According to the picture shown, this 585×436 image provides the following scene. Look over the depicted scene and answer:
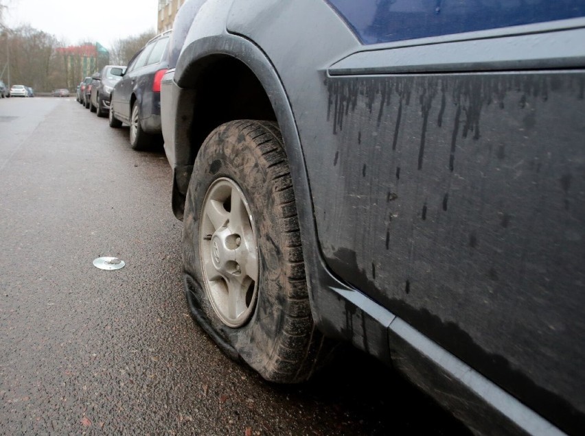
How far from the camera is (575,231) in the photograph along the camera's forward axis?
2.61 ft

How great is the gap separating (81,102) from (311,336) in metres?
28.5

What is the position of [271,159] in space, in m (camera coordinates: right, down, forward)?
(-0.07, -0.20, 1.68)

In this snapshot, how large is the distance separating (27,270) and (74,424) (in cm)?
146

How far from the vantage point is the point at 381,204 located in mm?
1184

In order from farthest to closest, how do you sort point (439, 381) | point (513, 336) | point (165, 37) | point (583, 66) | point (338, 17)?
point (165, 37) > point (338, 17) > point (439, 381) > point (513, 336) > point (583, 66)

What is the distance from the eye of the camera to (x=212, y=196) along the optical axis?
6.95 feet

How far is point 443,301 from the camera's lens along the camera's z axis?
105 cm

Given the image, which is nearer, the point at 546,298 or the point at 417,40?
the point at 546,298

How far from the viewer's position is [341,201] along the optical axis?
4.32 feet

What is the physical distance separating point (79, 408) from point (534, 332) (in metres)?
1.49

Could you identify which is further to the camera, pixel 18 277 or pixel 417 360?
pixel 18 277

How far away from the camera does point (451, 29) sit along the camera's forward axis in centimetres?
102

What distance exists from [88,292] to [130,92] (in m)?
5.62

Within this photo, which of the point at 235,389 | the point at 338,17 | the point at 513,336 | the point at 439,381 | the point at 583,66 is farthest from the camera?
the point at 235,389

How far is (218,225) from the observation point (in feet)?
6.75

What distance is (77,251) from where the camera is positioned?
10.4 ft

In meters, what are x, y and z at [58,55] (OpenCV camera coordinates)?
(-36.97, -25.78, 78.75)

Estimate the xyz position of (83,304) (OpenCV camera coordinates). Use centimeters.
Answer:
(-103, 42, 245)

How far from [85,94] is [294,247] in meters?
22.6

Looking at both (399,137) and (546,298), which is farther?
(399,137)

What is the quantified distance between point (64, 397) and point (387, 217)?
1336 millimetres

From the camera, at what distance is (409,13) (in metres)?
1.12
